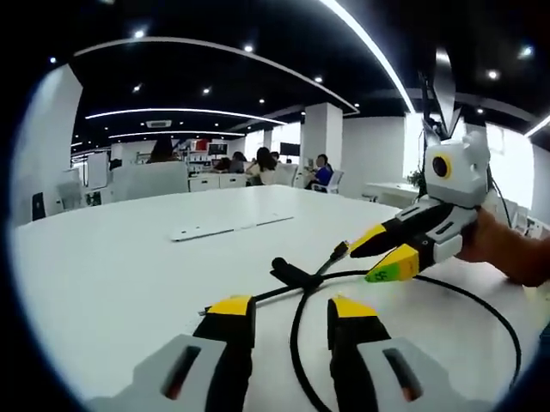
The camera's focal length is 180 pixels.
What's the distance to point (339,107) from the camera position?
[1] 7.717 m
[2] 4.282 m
[2] 4.282 m
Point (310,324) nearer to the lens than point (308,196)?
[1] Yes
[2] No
[1] Yes
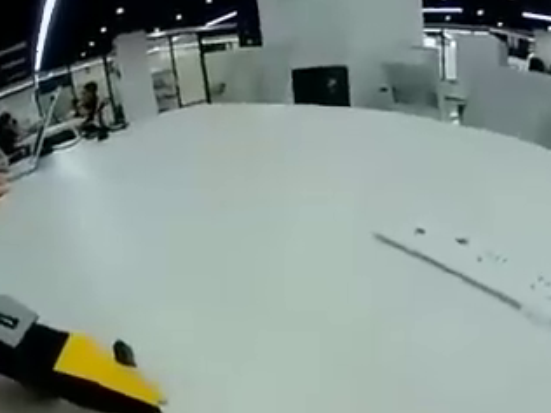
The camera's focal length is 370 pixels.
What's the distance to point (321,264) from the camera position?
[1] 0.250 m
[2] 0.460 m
[1] 0.250 m
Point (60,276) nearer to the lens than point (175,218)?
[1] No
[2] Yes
[2] Yes
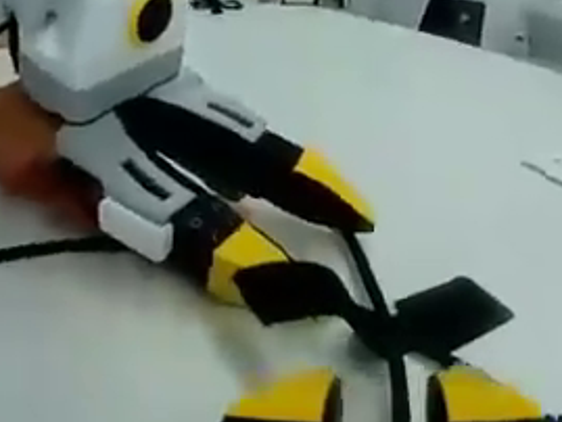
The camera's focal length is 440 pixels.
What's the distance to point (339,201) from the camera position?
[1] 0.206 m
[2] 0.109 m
[1] 0.206 m
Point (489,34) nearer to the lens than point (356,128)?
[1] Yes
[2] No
[2] No
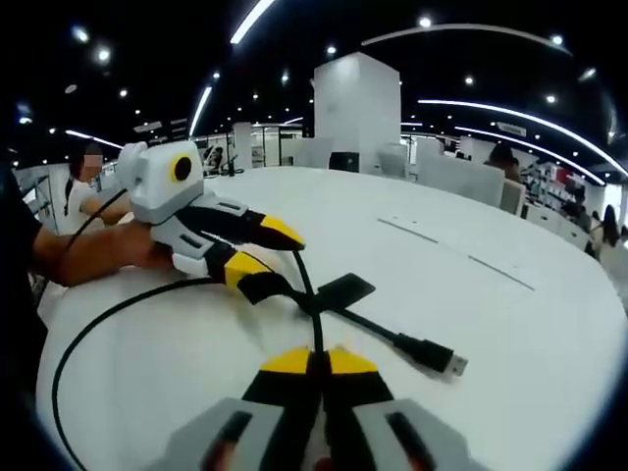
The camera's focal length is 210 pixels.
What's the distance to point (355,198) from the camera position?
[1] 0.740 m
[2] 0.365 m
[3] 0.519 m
[3] 0.519 m
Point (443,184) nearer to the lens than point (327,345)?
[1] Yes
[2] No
[2] No
